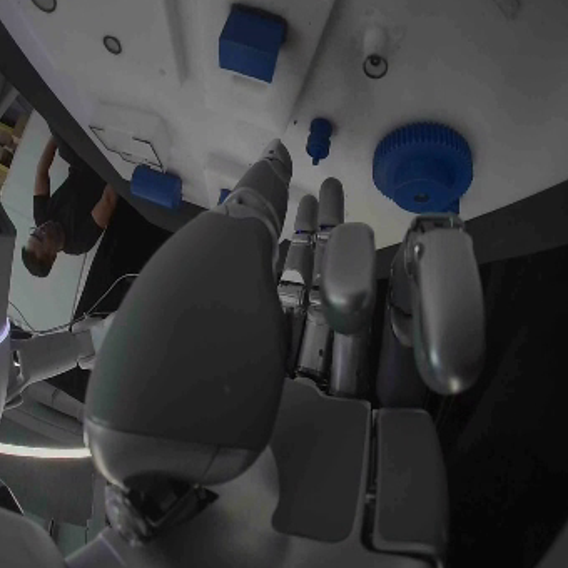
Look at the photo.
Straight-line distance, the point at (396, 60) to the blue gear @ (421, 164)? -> 4.6 cm
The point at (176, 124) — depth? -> 14.6 cm
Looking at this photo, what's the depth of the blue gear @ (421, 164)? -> 10.1 cm
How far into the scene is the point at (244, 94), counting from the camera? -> 9.9 cm
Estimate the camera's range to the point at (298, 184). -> 18.8 cm
